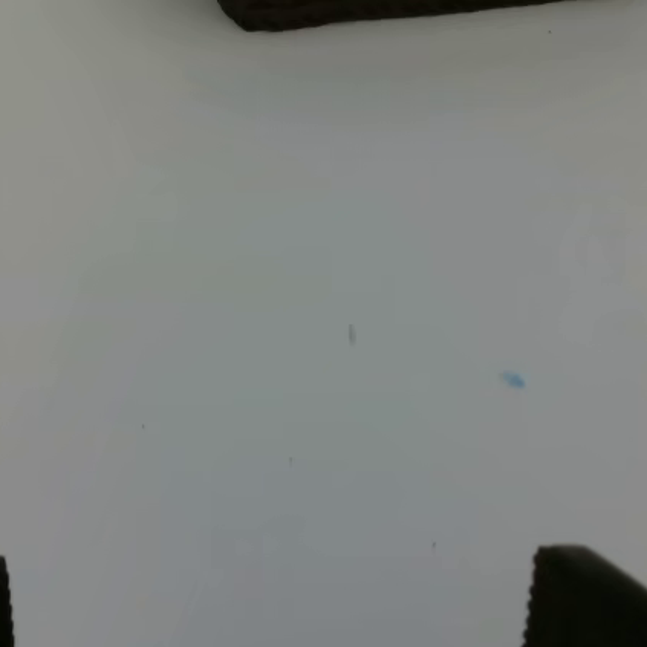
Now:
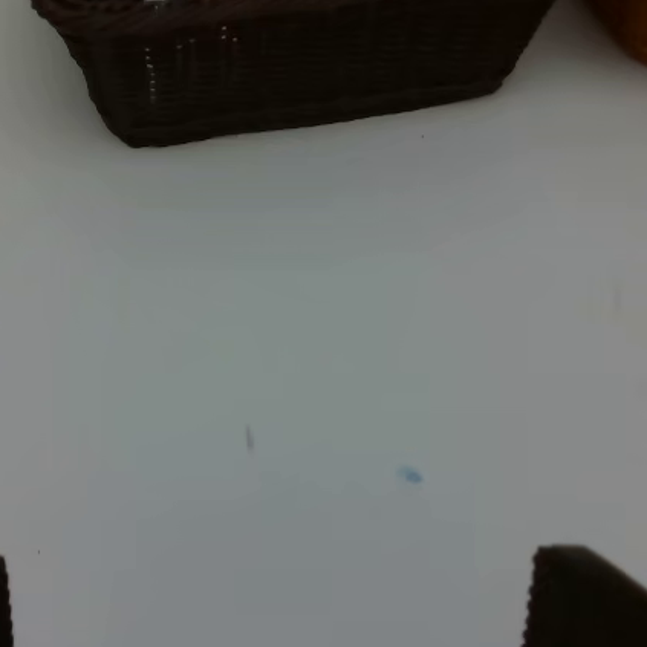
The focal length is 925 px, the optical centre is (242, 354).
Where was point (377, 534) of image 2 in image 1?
[475, 433]
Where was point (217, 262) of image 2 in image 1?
[328, 154]
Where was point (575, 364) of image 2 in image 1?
out of view
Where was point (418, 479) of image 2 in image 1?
[521, 382]
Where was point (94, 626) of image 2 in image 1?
[195, 497]
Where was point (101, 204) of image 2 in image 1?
[213, 89]
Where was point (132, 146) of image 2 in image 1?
[246, 29]
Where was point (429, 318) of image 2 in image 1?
[543, 222]
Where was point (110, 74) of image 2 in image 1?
out of view
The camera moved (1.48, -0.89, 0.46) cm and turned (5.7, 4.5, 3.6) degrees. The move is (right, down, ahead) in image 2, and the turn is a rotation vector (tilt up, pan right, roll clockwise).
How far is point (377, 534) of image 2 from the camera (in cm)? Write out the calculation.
In image 1: (475, 433)
Lens distortion: small
Corrected for the turn = (475, 433) rotated by (-5.7, -4.5, -3.6) degrees = (409, 512)
Disparity in x = 409 − 377 = 32 px
Pixels from centre = 409 − 242 = 167 px
Depth = (focal length × move right − pixels from centre × move ahead) ÷ disparity = (925 × 1.48 − 167 × 0.46) ÷ 32 = (1369 − 76.82) ÷ 32 = 1292.18 ÷ 32 = 40.4 cm
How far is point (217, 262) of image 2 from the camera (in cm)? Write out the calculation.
In image 1: (328, 154)
Lens distortion: small
Corrected for the turn = (328, 154) rotated by (-5.7, -4.5, -3.6) degrees = (245, 247)
Disparity in x = 245 − 217 = 28 px
Pixels from centre = 245 − 242 = 3 px
Depth = (focal length × move right − pixels from centre × move ahead) ÷ disparity = (925 × 1.48 − 3 × 0.46) ÷ 28 = (1369 − 1.38) ÷ 28 = 1367.62 ÷ 28 = 48.8 cm
